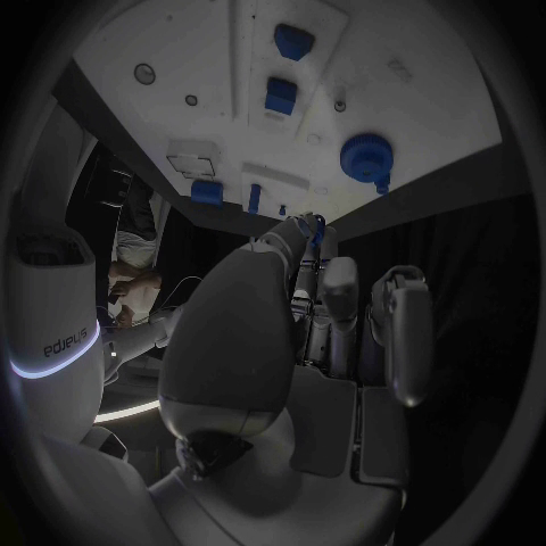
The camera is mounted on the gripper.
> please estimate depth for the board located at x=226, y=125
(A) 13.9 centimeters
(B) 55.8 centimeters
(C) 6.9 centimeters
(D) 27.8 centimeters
A
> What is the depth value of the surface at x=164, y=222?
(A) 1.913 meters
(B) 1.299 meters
B
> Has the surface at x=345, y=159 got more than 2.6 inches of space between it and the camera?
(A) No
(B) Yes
B
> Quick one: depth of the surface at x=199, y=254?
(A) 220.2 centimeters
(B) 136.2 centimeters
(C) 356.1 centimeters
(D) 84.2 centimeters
B
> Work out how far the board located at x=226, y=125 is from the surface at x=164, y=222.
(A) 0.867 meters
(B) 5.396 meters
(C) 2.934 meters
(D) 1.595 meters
D
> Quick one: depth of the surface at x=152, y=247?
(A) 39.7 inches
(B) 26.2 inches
A
